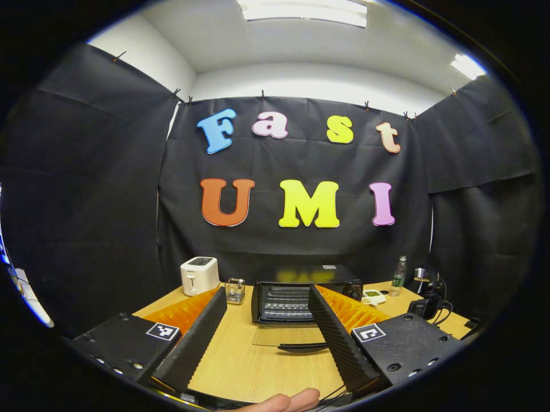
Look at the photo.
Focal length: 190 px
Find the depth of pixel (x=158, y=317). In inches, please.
about 2.9 inches
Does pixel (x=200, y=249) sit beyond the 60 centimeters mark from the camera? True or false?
true
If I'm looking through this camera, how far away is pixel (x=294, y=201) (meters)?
about 1.049 meters
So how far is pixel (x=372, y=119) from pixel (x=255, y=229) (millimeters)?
about 1236 millimeters
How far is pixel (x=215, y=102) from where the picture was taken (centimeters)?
about 113.9 centimeters
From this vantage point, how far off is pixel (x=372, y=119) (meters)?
about 1.098 meters
